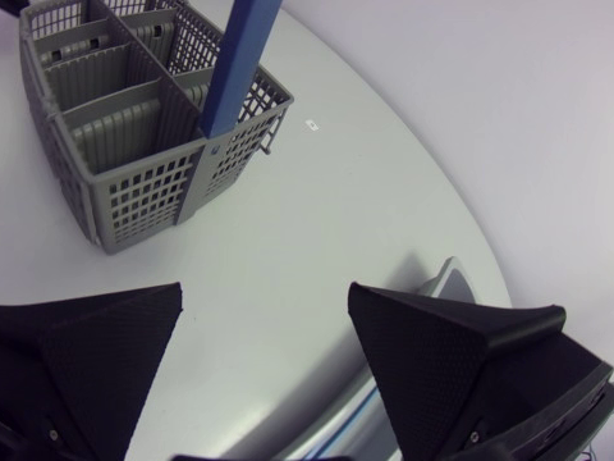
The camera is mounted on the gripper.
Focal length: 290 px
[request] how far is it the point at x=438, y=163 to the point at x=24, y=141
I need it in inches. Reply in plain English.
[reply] ~27.1 inches
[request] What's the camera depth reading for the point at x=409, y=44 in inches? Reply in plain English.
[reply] 18.5 inches.
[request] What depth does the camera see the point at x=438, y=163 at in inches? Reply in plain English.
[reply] Around 22.6 inches.
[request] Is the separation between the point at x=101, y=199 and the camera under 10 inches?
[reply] Yes
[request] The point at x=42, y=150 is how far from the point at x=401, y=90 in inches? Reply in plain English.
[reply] Roughly 24.2 inches in a straight line.
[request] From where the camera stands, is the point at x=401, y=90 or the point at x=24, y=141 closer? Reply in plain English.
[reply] Going with the point at x=24, y=141.
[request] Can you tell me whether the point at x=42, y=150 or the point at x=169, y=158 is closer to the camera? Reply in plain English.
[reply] I'd say the point at x=169, y=158.
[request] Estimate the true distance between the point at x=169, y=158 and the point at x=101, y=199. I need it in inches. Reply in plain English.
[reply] Around 1.6 inches, point to point.
